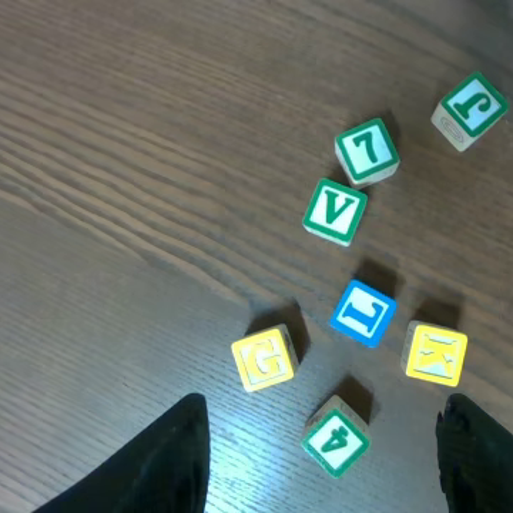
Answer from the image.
Q1. Is a rightward move in the image the correct choice for getting from the yellow block at [264, 351] to the blue cube at [365, 311]? Format: JSON
A1. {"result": "yes"}

Q2. To find the yellow block at [264, 351] in the image after spotting the blue cube at [365, 311], should I look right or left? Format: JSON
A2. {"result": "left"}

